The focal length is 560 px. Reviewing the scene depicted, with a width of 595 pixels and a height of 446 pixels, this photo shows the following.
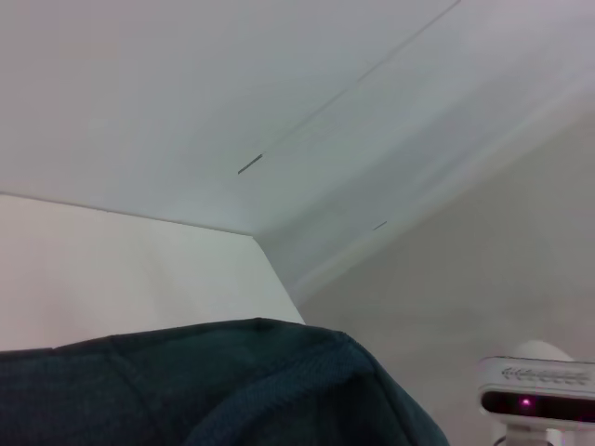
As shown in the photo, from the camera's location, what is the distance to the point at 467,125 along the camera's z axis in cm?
96.2

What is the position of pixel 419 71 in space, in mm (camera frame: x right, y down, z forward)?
(151, -183, 672)

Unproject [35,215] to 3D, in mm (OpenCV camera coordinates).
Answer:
(-222, -9, 495)

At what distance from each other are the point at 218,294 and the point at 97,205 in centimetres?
19.5

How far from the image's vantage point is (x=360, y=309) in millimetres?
1601

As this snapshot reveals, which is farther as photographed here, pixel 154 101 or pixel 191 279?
pixel 191 279

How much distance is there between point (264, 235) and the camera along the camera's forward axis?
3.094 feet

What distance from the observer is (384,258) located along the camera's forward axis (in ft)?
5.180

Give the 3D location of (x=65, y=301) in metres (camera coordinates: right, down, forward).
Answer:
(-0.184, 0.062, 0.465)

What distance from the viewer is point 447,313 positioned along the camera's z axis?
153.7 cm

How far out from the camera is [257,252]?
0.896 meters

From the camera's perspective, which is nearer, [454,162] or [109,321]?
[109,321]

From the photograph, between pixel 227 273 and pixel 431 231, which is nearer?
pixel 227 273

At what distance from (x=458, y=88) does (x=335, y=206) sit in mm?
306

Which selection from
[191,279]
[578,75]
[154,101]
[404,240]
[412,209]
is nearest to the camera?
[154,101]

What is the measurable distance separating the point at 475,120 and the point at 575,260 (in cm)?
68.4

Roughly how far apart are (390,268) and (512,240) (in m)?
0.323

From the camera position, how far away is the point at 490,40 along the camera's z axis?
0.697m

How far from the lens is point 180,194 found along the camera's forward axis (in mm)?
646

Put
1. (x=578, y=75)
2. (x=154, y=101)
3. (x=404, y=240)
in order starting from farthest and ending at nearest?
(x=404, y=240) > (x=578, y=75) > (x=154, y=101)

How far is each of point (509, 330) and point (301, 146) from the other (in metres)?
1.043

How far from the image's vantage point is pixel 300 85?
22.14 inches

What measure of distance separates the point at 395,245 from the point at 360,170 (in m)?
0.717
